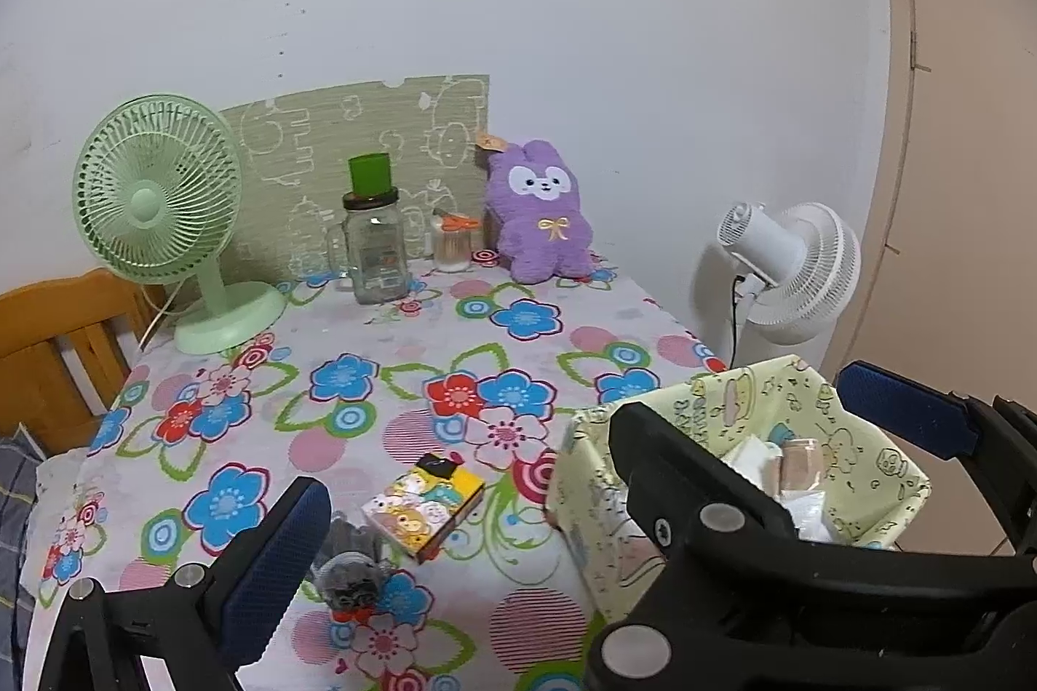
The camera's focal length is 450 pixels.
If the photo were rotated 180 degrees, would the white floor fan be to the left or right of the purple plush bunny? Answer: Left
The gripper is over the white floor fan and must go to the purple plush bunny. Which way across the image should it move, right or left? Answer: Left
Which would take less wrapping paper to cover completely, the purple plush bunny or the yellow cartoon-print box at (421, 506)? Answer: The yellow cartoon-print box
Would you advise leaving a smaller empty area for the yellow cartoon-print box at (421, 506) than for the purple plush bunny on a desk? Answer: Yes
